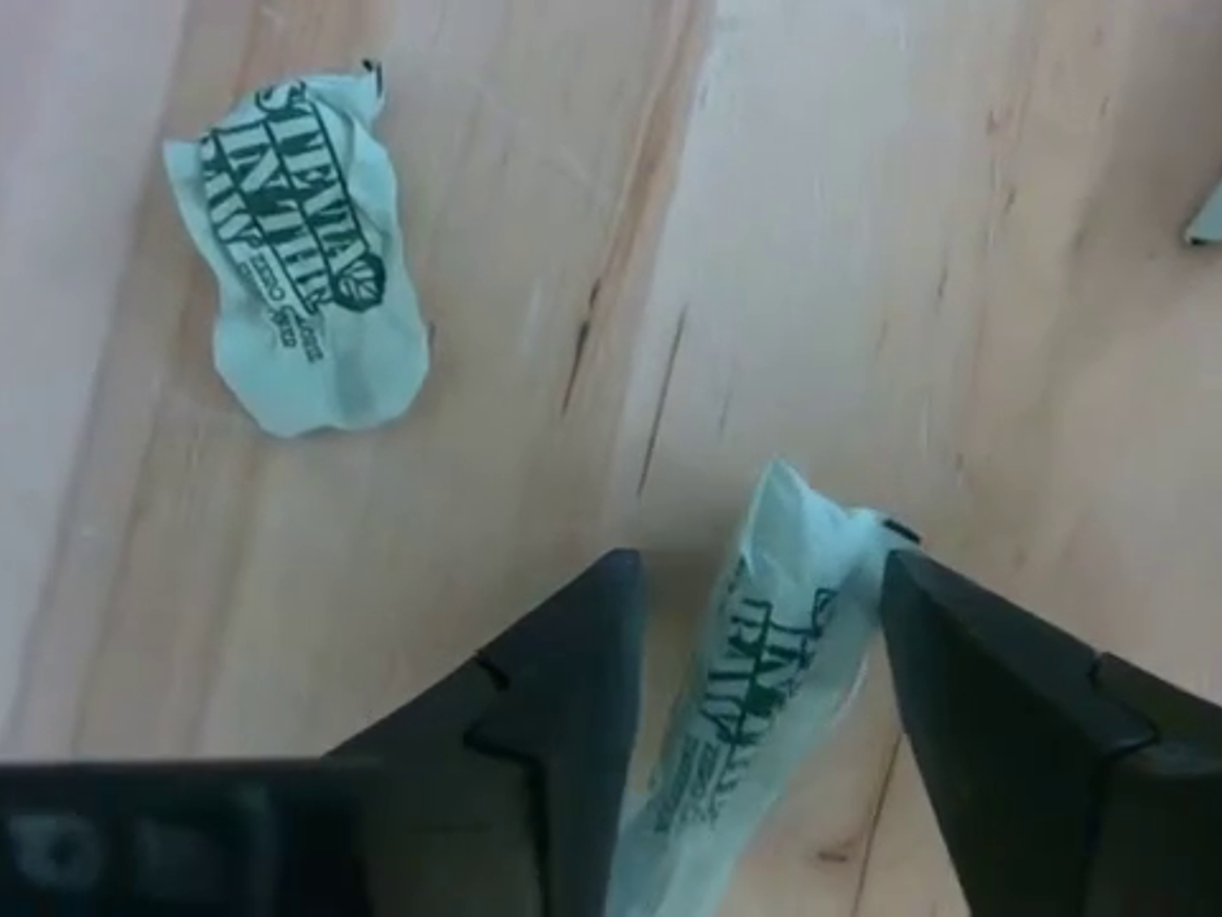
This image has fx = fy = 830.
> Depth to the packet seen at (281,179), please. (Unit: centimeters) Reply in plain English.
The packet seen at (281,179) sits about 10.1 cm away.
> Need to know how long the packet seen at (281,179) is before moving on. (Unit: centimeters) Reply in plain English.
I make the packet seen at (281,179) about 4.2 cm.
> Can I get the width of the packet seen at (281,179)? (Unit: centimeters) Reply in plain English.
2.3 cm or so.
